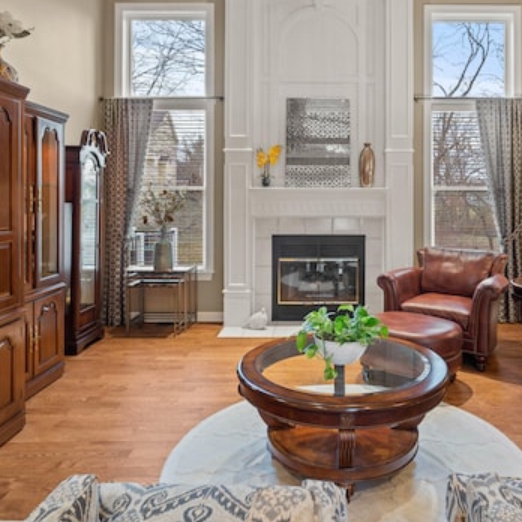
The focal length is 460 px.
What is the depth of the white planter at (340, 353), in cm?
221.9
